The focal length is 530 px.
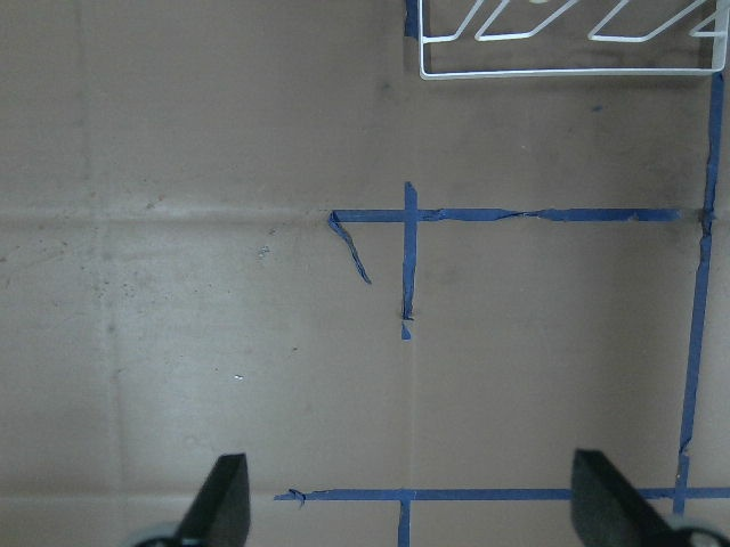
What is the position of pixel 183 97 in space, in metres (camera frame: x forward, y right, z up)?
(0.410, -0.143, 0.136)

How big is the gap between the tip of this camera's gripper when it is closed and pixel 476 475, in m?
0.330

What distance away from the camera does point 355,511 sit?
462 mm

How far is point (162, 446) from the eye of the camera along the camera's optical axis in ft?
1.488

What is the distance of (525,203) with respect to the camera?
1.388 ft

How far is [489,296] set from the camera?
0.434m

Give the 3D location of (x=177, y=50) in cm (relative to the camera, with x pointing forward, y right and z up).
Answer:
(40.5, -14.5, 17.1)

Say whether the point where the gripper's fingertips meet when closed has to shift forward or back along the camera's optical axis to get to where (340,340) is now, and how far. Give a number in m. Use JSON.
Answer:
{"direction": "forward", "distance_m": 0.279}

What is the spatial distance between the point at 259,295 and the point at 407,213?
138 millimetres

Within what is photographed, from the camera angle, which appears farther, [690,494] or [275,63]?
[690,494]

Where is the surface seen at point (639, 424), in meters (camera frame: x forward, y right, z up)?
(0.451, 0.231, -0.129)

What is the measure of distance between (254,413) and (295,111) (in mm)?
250

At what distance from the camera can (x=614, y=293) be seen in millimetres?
434

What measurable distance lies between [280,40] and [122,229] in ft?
0.636

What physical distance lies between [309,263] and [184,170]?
0.403 ft

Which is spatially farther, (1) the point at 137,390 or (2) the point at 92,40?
(1) the point at 137,390

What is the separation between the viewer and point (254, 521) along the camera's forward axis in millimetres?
464

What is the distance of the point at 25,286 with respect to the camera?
432 mm

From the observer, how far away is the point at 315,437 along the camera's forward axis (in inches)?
17.80

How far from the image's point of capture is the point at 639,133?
0.415 metres

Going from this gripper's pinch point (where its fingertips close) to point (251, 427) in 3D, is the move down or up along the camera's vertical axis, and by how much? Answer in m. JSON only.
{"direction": "down", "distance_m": 0.074}

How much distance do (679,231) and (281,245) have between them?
1.052 feet

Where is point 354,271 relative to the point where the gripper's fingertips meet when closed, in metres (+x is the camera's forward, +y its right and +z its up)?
(0.271, -0.023, 0.059)

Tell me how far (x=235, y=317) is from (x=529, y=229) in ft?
0.818
